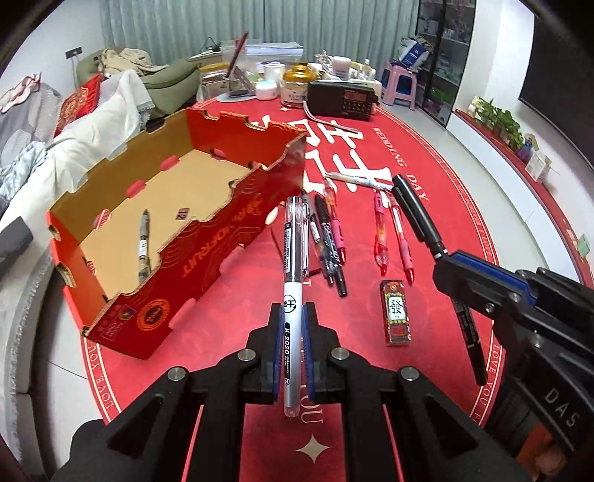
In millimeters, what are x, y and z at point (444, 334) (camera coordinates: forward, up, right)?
(192, -87, 164)

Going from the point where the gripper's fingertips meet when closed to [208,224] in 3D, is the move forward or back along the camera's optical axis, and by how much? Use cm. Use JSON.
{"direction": "forward", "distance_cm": 4.2}

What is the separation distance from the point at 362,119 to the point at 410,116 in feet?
5.853

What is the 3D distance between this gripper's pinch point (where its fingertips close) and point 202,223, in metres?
0.096

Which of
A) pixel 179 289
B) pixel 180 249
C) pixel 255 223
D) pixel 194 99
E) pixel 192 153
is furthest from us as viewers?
pixel 194 99

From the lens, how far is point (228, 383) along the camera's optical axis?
0.206 feet

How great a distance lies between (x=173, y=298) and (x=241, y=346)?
0.074m

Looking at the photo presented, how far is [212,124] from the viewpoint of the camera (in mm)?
301

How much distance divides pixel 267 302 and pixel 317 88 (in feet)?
1.521

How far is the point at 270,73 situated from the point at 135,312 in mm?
667

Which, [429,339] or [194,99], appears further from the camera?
[194,99]

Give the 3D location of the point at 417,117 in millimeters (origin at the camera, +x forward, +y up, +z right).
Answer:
(1640, 1291, 1199)

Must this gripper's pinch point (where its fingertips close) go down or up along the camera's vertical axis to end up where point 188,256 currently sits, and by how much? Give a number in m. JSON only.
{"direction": "up", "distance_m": 0.032}

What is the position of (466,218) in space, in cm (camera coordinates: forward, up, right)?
(29.3, 5.9, 29.0)

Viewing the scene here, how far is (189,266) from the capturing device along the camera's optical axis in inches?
6.98

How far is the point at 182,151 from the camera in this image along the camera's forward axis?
0.355 meters

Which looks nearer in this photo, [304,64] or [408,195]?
[408,195]

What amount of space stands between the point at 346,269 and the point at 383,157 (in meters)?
0.262

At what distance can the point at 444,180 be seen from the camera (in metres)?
0.349

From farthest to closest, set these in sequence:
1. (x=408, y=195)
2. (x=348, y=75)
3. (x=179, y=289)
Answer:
(x=348, y=75) > (x=179, y=289) > (x=408, y=195)

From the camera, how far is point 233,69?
1.542ft

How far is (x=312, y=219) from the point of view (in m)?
0.264

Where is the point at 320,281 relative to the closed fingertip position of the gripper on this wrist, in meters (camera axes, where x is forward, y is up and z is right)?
(0.098, 0.006, 0.030)

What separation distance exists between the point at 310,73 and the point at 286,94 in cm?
8.7

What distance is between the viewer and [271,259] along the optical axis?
24.2 centimetres

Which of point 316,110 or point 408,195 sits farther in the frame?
point 316,110

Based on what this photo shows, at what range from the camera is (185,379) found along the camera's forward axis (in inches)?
2.43
